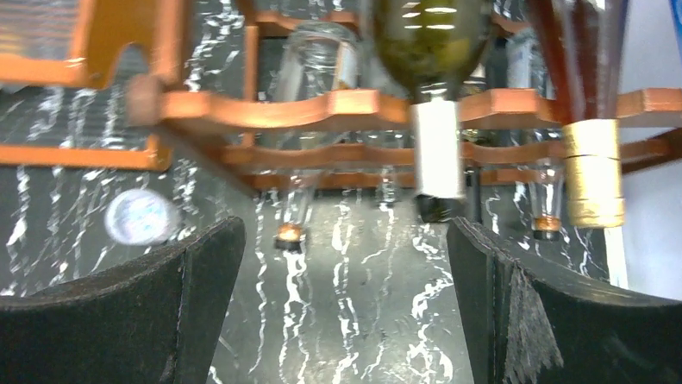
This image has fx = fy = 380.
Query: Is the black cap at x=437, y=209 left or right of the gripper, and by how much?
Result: right: 4.8 centimeters
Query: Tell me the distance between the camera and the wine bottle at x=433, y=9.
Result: 19.8 centimeters
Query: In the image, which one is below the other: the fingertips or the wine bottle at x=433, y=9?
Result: the fingertips
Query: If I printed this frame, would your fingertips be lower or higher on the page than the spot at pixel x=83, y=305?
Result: higher
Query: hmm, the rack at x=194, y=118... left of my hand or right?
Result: left
